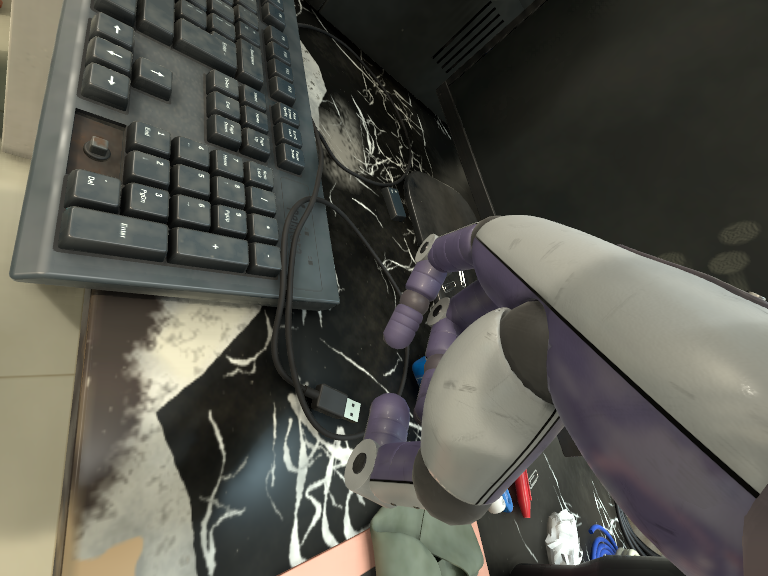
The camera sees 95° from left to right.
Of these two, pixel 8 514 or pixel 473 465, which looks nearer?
pixel 473 465

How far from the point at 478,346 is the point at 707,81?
1.173 ft

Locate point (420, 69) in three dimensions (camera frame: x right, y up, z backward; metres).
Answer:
(0.051, 0.305, -0.488)

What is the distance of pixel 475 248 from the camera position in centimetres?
12.0

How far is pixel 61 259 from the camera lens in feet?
0.462

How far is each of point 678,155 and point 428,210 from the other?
8.88 inches

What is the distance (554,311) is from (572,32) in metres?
0.415

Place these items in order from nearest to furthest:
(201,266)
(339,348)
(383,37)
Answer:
1. (201,266)
2. (339,348)
3. (383,37)

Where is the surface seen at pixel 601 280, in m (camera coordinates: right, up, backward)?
(0.043, 0.001, -0.069)

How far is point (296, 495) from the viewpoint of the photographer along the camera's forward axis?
7.39 inches

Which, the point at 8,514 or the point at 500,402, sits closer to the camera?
the point at 500,402

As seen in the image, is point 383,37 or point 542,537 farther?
point 383,37

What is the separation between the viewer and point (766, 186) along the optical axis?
25.4 centimetres

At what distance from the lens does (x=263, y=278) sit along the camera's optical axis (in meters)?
0.199

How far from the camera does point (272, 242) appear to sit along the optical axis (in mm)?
206

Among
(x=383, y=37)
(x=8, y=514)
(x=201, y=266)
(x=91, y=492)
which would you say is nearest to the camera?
(x=91, y=492)

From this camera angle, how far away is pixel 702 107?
282mm

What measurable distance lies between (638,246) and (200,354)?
345mm

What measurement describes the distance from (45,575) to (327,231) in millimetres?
870

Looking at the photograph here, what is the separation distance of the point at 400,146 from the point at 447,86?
0.102 metres

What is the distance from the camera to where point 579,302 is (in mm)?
68

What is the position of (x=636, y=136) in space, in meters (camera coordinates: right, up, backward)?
(0.224, 0.134, -0.310)

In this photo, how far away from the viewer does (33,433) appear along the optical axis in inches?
26.53
